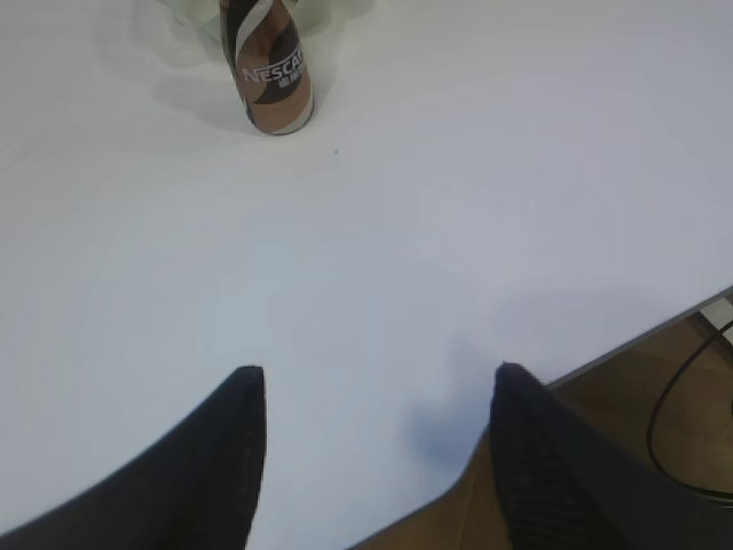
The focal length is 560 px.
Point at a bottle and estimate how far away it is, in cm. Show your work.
Pixel: (263, 50)
Endpoints: (232, 72), (302, 54)
Span in the image = √((302 − 232)² + (72 − 54)²) = 72 px
Actual span ≈ 5.3 cm
Depth = focal length × actual span ÷ span in the image = 560 × 5.3 ÷ 72 = 41.2 cm
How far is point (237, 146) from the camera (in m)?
0.461
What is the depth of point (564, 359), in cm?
33.5
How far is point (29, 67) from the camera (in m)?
0.551
